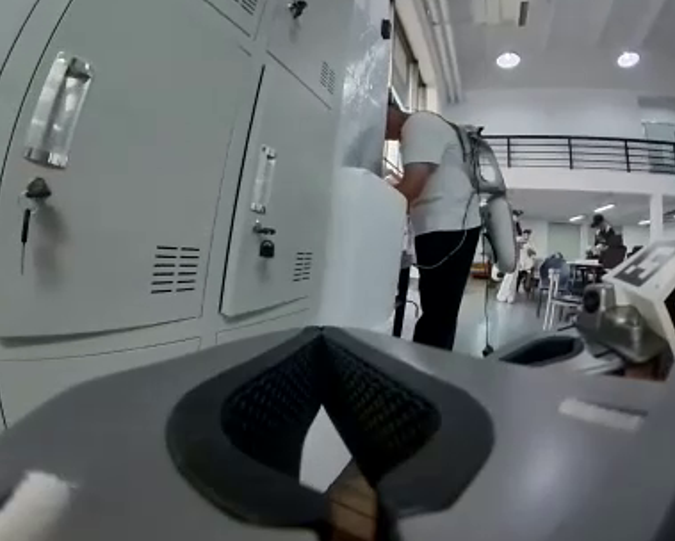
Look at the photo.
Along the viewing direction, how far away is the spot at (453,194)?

113.1cm

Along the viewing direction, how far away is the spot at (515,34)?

376.5cm

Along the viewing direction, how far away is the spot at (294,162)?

48.3cm

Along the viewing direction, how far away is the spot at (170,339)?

33.0cm

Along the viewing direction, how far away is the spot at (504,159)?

601.7cm

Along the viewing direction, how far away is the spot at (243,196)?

38.4cm

